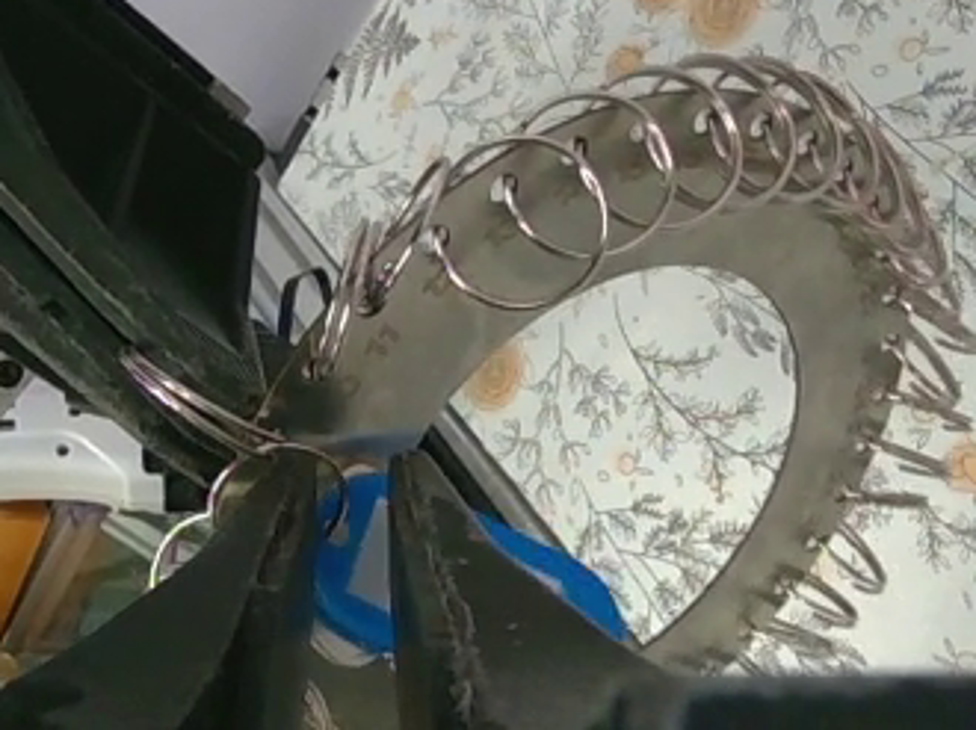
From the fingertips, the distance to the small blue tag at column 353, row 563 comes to 13 mm.
